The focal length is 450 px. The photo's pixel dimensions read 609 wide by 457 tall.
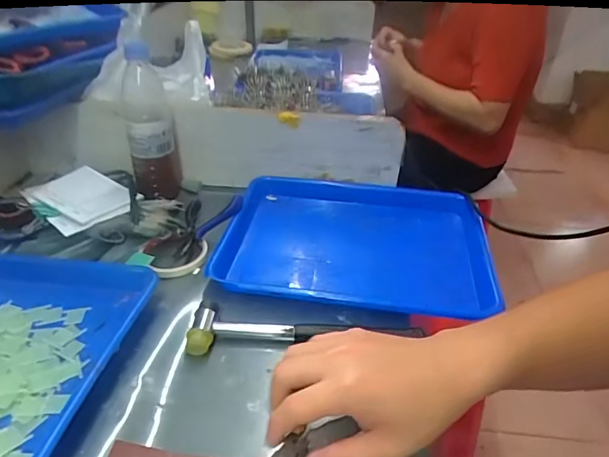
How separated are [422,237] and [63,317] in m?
0.445

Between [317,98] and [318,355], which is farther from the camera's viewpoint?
[317,98]

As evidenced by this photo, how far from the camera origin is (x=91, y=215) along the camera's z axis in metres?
0.593

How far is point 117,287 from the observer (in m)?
0.507

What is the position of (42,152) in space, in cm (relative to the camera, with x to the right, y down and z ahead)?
(-41.2, -12.0, 71.2)

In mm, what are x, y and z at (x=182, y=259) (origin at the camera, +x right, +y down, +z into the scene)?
(-151, 38, 559)

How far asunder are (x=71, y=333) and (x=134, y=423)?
12.5cm

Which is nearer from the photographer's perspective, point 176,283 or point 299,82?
point 176,283

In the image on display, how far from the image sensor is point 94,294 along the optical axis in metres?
0.506

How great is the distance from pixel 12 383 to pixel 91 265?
0.492ft

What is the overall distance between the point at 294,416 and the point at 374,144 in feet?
1.394

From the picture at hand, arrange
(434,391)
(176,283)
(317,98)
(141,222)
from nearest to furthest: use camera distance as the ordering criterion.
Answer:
(434,391) → (176,283) → (141,222) → (317,98)

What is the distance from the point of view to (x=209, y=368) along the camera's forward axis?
0.449m

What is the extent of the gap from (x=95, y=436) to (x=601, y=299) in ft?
1.432

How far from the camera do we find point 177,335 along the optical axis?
1.566ft

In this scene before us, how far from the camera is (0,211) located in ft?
1.976

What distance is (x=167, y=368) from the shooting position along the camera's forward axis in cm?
45.0

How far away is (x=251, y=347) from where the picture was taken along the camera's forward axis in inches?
18.80

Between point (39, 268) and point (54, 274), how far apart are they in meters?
0.020

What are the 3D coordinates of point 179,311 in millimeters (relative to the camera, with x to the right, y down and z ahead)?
(-140, 93, 506)

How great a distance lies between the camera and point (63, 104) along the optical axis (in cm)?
65.6

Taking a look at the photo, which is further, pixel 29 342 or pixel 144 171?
pixel 144 171

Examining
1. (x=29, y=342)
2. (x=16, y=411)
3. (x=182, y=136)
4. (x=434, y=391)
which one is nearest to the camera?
(x=434, y=391)
